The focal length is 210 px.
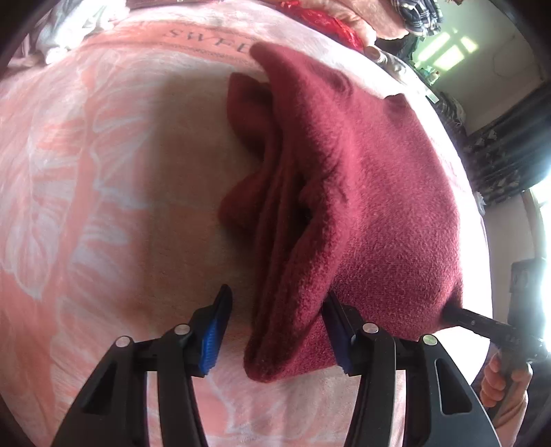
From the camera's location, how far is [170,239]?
0.390 feet

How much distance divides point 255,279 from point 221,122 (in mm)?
129

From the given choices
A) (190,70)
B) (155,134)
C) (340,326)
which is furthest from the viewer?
(190,70)

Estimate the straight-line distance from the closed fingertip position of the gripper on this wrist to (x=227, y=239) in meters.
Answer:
0.04

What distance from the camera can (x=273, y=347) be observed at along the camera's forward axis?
9.0 cm

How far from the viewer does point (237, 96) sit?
6.11 inches

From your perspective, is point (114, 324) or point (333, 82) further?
point (333, 82)

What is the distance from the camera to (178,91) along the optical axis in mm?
150

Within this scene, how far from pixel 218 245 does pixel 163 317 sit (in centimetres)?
5.7

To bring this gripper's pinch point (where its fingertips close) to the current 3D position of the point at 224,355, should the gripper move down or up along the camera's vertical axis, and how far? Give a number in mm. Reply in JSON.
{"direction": "down", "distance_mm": 40}

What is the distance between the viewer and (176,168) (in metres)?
0.13

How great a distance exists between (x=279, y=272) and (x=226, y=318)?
3.6 centimetres

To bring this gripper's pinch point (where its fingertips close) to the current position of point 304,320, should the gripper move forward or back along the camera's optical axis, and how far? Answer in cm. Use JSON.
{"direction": "back", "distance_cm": 4.3}

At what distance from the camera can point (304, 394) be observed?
0.398 feet

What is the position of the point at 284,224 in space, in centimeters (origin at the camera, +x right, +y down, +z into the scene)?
(0.5, -0.5, 11.0)

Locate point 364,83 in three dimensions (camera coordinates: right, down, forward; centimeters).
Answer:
(17.7, -29.8, 31.3)

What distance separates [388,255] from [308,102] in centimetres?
11.0

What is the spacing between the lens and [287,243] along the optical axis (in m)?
0.11

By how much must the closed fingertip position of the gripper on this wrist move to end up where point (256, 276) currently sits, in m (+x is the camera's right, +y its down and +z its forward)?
(-0.010, -0.010, -0.007)

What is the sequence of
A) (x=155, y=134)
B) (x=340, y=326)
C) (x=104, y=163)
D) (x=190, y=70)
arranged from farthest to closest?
(x=190, y=70) > (x=155, y=134) > (x=104, y=163) > (x=340, y=326)

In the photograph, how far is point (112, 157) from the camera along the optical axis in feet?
0.37

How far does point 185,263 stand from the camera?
119 mm

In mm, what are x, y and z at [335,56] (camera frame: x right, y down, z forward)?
(132, -383, 324)

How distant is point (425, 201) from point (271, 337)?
0.17 metres

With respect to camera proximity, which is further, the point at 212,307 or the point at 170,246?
the point at 170,246

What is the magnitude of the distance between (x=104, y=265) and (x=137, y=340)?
4.9cm

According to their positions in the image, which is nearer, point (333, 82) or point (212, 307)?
point (212, 307)
